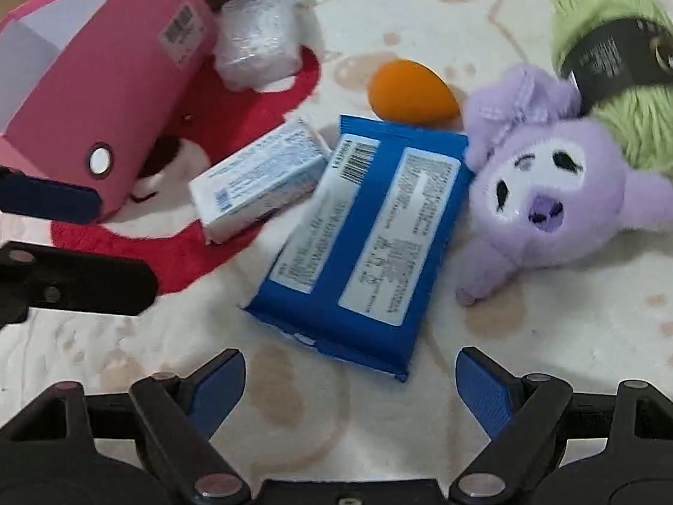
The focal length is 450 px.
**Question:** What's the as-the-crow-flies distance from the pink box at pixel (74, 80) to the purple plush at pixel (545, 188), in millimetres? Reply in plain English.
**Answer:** The distance separating the pink box at pixel (74, 80) and the purple plush at pixel (545, 188) is roughly 266 mm.

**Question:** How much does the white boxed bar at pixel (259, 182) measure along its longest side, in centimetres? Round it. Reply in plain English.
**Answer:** The longest visible dimension of the white boxed bar at pixel (259, 182) is 8 cm.

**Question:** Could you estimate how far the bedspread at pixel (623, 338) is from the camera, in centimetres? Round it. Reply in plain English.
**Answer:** In this image, the depth of the bedspread at pixel (623, 338) is roughly 16 cm.

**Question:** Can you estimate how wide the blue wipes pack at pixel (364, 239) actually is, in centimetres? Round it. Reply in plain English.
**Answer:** Side to side, the width of the blue wipes pack at pixel (364, 239) is about 7 cm.

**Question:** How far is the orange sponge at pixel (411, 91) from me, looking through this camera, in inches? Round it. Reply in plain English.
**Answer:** Along the camera's viewing axis, the orange sponge at pixel (411, 91) is 9 in out.

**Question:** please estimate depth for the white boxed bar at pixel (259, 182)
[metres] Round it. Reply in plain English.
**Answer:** The distance between the lens and the white boxed bar at pixel (259, 182) is 0.24 m.

